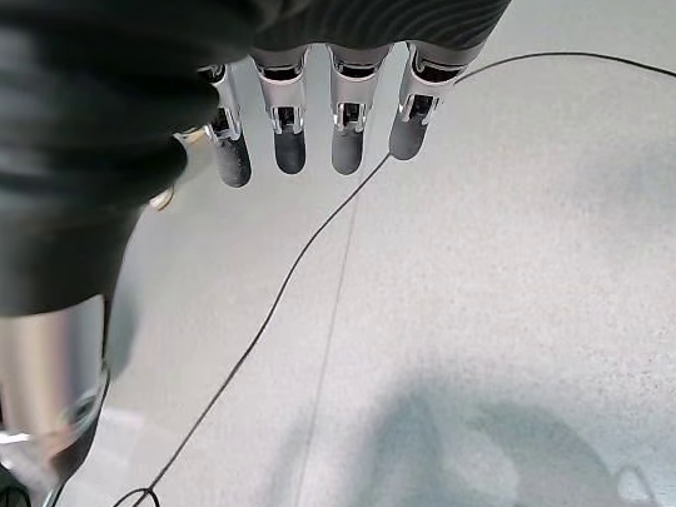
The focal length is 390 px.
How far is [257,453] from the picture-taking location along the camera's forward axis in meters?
0.615

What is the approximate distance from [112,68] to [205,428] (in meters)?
0.764

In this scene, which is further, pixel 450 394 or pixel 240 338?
pixel 240 338

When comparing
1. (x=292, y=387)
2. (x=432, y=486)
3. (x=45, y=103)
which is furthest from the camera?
(x=292, y=387)

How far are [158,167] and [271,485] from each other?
0.640 m

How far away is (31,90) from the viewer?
0.132 ft

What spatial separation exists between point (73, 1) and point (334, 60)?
0.099 m

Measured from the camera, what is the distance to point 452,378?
518mm

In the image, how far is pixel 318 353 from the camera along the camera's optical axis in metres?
0.645

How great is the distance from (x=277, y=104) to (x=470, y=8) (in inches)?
3.59

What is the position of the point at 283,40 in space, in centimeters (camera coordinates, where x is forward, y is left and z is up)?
(8.4, 1.2, 4.5)

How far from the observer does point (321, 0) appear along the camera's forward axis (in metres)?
0.072

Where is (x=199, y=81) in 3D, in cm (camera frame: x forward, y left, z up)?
(6.0, 2.1, 2.6)

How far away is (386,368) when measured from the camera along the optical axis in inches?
22.52

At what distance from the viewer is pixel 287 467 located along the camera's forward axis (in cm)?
58.0

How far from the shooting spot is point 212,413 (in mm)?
705

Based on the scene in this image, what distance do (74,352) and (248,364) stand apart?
27.21 inches

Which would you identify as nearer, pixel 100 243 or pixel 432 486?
pixel 100 243

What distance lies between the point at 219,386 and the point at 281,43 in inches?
29.09

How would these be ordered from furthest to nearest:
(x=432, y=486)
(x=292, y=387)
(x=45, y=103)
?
(x=292, y=387) > (x=432, y=486) > (x=45, y=103)

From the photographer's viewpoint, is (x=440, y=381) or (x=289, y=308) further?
(x=289, y=308)

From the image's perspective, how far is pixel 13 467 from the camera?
68 millimetres

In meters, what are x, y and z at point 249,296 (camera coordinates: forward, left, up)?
(0.810, 0.186, -0.090)
